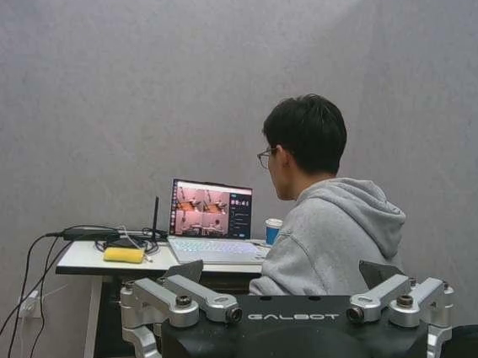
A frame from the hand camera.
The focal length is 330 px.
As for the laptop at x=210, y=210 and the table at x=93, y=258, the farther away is the laptop.
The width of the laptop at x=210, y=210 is 341 millimetres.
